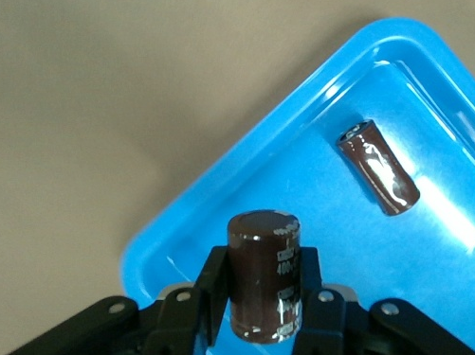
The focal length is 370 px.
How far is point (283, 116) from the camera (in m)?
0.23
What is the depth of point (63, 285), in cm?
27.2
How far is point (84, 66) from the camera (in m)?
0.25
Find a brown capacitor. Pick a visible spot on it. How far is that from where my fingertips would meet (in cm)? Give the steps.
Where the fingertips would meet: pixel (263, 281), depth ≈ 16.4 cm
Brown capacitor: pixel (263, 237), depth ≈ 13.5 cm
Forward = object depth - fingertip depth = 13.5 - 16.4 = -2.9 cm
Right of the fingertips ≈ 0.2 cm
Down from the fingertips ≈ -2.7 cm
Distance = √(forward² + right² + down²) = √((-2.9)² + 0.2² + (-2.7)²) = 4.0 cm
